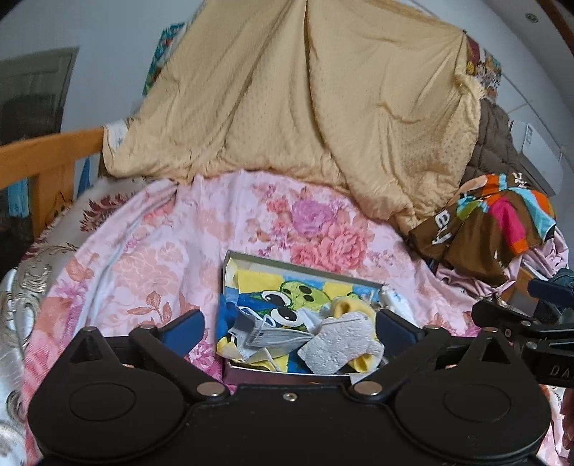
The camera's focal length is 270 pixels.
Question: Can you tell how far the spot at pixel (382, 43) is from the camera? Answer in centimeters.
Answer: 89.9 cm

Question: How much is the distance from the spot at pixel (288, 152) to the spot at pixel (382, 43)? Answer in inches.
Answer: 31.1 in

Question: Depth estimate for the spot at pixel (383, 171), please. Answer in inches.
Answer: 35.1 in

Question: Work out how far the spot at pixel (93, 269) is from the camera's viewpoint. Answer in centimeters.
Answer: 23.3 cm

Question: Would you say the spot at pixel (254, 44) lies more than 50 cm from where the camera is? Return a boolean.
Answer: True

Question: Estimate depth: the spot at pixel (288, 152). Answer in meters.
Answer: 0.736 m

